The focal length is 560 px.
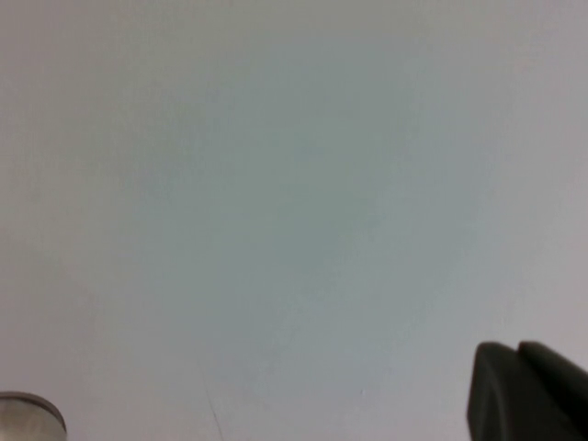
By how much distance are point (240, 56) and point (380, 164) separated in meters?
0.146

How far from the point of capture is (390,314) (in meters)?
0.509

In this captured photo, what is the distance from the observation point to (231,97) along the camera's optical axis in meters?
0.460

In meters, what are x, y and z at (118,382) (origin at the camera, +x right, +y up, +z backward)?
(-0.165, -0.143, -0.532)

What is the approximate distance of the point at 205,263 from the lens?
50.2 cm

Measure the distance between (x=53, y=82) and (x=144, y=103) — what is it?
0.070 metres

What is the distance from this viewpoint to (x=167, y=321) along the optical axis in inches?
20.29

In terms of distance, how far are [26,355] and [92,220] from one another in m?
0.144

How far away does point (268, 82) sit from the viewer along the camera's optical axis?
0.454 metres

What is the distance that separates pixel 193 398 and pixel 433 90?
0.356 m

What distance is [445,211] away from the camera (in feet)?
1.575

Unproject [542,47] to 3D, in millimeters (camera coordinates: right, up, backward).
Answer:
(200, 148, -448)

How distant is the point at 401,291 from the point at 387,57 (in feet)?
0.663

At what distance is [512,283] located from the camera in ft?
1.652

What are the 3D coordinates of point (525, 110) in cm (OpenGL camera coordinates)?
(19.1, 10.0, -46.1)

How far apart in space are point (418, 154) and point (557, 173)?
0.117 metres

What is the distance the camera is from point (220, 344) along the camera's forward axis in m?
0.525

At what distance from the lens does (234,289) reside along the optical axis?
0.511 meters
